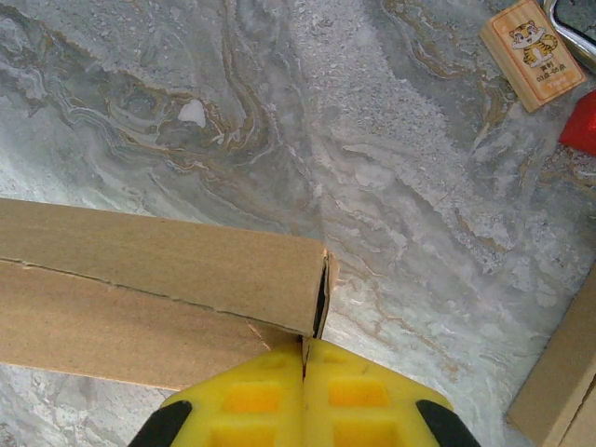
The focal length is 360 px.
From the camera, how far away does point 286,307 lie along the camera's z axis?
0.273ft

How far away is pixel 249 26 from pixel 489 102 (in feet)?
0.550

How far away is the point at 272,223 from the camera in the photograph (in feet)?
0.803

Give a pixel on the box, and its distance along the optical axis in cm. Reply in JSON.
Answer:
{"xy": [158, 270], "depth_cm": 9.0}

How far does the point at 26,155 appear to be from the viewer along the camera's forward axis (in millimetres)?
278

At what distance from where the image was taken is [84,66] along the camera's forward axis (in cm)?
27.2

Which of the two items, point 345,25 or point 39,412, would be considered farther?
point 39,412

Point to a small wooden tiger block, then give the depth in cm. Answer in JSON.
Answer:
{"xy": [534, 51], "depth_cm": 20.7}

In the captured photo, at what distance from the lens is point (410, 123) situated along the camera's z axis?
0.232 m

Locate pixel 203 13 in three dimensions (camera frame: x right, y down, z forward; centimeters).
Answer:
(-6.8, -15.0, 25.8)

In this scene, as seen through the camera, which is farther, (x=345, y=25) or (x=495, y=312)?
(x=345, y=25)

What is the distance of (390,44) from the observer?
235mm

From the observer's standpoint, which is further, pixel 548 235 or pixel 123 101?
pixel 123 101

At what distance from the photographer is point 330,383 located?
0.071 meters

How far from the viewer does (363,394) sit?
72 mm

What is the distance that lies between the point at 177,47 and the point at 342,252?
0.188 m

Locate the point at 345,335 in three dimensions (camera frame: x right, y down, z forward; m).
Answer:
(0.030, 0.072, 0.235)

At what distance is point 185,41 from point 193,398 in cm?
26.0

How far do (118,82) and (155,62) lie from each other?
3.2 centimetres
